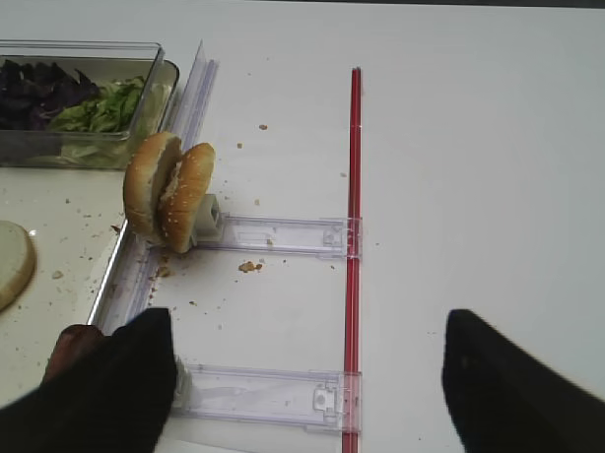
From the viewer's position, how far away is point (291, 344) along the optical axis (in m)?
0.35

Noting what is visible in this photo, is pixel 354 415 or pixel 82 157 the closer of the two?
pixel 354 415

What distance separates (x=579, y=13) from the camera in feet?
1.98

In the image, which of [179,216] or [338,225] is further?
[338,225]

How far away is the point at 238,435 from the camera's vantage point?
0.32 m

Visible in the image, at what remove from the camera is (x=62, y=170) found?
1.487 feet

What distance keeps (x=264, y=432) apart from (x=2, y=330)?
20.8cm

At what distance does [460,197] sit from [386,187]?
0.217ft

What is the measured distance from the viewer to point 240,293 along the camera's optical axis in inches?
14.85

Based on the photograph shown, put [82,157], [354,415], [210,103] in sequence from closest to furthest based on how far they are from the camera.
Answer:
[354,415]
[82,157]
[210,103]

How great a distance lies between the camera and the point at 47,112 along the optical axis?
18.26 inches

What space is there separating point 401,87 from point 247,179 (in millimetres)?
207

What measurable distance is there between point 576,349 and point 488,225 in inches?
4.58

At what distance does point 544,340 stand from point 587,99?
0.973ft

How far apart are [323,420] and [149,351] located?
24.6 cm

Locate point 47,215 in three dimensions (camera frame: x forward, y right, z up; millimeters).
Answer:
(423, -220, 10)

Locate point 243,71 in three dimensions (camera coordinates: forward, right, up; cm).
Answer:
(53.9, -6.6, 17.5)

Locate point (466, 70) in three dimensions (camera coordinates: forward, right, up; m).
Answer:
(0.537, 0.185, 0.176)

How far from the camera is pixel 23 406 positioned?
7.7cm

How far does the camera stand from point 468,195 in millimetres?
432

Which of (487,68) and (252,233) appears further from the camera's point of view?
(487,68)

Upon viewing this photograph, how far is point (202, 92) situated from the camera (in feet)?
1.70

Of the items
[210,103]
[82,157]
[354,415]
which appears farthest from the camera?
[210,103]
